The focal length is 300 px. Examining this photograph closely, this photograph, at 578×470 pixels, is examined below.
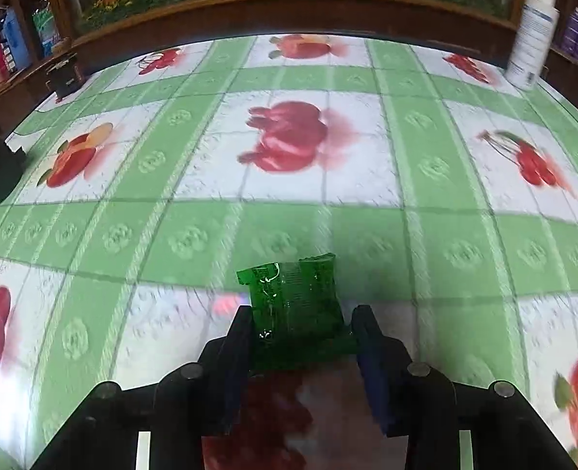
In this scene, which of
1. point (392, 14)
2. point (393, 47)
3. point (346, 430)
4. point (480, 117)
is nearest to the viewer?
point (346, 430)

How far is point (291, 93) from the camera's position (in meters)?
0.242

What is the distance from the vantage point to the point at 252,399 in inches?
4.27

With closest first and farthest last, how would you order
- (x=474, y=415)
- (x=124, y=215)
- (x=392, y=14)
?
(x=474, y=415), (x=124, y=215), (x=392, y=14)

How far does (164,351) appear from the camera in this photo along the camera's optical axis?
12.2 centimetres

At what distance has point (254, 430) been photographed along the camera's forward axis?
10.1 cm

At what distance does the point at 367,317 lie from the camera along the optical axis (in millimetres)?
108

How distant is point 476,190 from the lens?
6.56 inches

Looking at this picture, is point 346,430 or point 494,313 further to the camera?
point 494,313

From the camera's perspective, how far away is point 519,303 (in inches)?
4.73

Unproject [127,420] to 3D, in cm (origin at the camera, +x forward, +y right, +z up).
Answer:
(6.2, -4.6, -5.1)

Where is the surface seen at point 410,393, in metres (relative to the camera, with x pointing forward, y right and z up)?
(0.069, 0.033, -0.044)

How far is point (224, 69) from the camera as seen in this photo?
289 millimetres

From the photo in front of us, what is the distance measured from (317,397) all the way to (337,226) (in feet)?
0.287

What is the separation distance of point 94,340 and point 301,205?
0.452 ft

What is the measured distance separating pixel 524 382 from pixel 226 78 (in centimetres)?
34.3

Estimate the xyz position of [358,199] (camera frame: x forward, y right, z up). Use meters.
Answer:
(0.167, 0.040, 0.020)

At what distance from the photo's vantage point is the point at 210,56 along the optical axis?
0.318 meters

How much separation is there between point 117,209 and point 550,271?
280mm

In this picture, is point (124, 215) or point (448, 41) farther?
point (448, 41)

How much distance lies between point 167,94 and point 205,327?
0.819 feet

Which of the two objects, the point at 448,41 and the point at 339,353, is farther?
the point at 448,41
